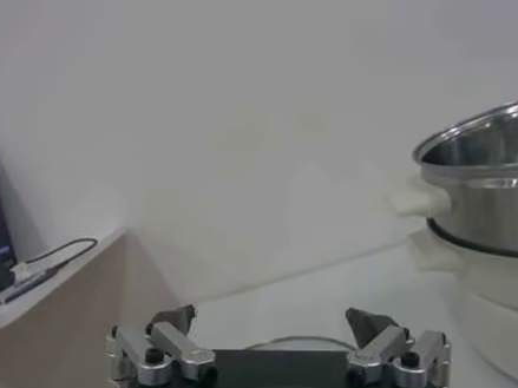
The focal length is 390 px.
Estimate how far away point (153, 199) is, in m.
0.736
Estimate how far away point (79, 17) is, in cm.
66.0
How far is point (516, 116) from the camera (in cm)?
45.4
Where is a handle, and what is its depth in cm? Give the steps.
Position in the image: (434, 256)
Endpoints: (421, 271), (443, 241)
Size in the image = √((443 - 421)² + (271 - 241)²) = 37 px
True size ≈ 3.6 cm
Distance from the camera = focal length · true size / size in the image = 390 · 3.6 / 37 = 37.9 cm
